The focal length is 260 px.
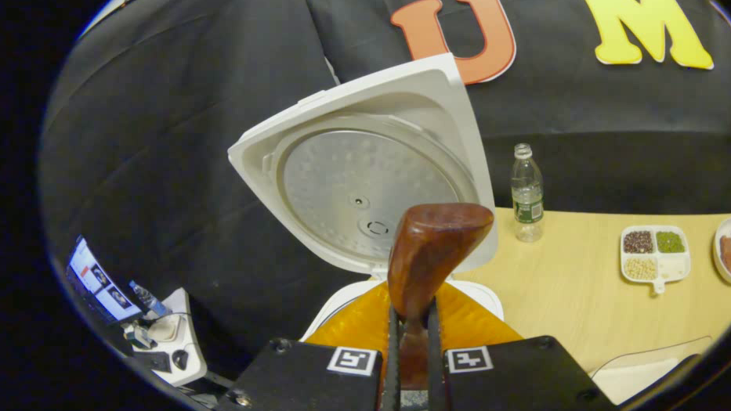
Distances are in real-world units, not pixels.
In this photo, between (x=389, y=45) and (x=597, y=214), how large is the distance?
69.5 cm

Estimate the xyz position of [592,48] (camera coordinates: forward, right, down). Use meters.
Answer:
(0.240, 0.446, -0.356)

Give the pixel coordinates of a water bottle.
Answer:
(526, 192)

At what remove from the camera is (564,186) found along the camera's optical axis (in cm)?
45.5

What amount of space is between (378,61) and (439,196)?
0.547 m

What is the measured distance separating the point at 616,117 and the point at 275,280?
4.356 feet

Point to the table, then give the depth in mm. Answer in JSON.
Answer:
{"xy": [572, 286], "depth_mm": 292}

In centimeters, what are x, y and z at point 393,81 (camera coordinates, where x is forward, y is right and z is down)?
(11.7, 1.3, -7.4)

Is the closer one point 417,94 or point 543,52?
point 417,94

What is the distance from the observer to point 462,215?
7.8 cm

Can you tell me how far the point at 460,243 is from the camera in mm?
76

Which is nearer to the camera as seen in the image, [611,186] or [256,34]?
[611,186]

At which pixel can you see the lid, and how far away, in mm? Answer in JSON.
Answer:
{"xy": [368, 169], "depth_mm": 181}

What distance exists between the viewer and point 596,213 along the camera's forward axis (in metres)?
0.422

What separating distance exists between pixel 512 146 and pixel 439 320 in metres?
0.541

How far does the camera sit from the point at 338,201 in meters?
0.216

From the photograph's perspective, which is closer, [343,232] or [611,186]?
[343,232]

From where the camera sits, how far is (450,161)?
15.2 cm

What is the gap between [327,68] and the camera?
58.0 centimetres

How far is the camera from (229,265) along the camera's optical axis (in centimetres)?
91.7
